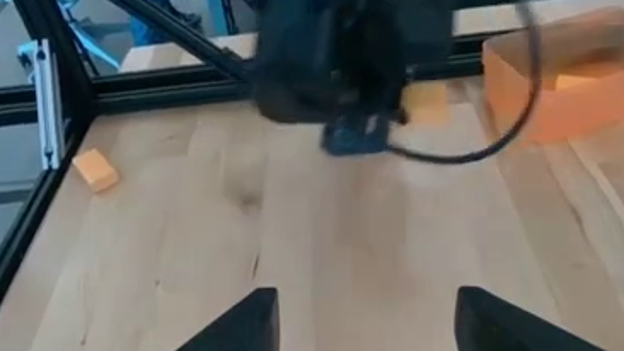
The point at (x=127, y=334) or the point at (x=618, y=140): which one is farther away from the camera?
point at (x=618, y=140)

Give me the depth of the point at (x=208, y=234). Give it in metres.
0.527

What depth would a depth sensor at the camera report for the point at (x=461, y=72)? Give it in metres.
0.699

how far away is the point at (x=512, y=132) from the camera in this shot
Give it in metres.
0.581

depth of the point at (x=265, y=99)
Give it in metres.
0.373

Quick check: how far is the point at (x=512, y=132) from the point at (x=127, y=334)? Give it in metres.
0.424

